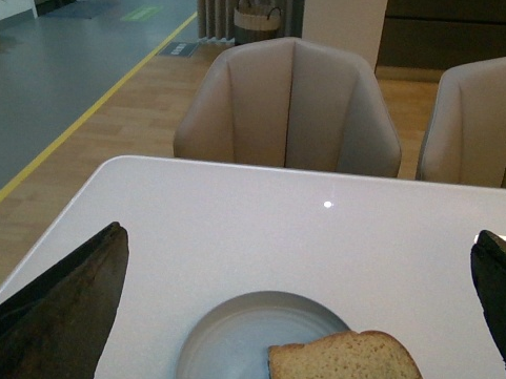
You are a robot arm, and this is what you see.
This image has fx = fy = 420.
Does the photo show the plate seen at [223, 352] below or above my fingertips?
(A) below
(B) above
A
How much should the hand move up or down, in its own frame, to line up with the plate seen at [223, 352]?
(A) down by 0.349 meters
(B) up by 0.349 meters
A
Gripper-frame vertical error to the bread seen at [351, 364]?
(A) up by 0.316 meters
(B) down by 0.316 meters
B
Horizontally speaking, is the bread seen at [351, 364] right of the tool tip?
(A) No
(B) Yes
B
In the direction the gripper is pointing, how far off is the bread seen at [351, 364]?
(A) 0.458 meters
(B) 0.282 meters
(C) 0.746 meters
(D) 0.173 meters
D
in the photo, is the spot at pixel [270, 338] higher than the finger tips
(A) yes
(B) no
B
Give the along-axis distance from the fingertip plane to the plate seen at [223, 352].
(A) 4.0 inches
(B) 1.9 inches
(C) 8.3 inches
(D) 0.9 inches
C
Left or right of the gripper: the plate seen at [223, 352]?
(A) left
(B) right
A
